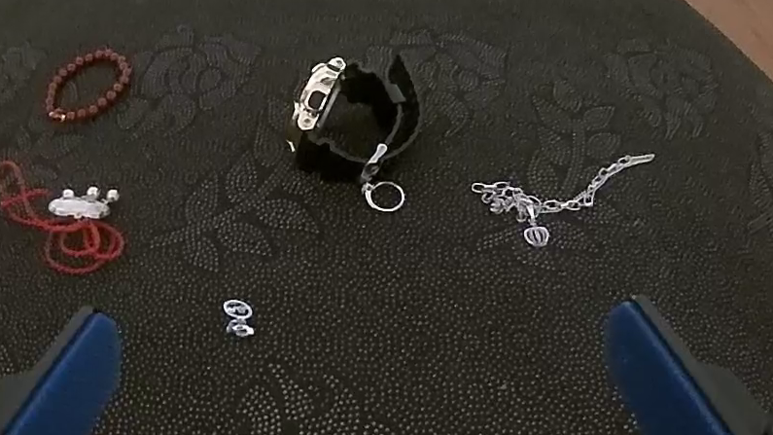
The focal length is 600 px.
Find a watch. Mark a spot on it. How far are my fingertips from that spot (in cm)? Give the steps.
Where the fingertips would meet: at (371, 307), depth ≈ 12.9 cm
Watch: at (387, 95), depth ≈ 33.2 cm
Forward = object depth - fingertip depth = 33.2 - 12.9 = 20.3 cm
Right of the fingertips ≈ 1.0 cm
Down from the fingertips ≈ -6.3 cm
Distance = √(forward² + right² + down²) = √(20.3² + 1.0² + (-6.3)²) = 21.3 cm
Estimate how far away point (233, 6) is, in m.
0.435
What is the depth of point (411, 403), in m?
0.238
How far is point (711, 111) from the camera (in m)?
0.364
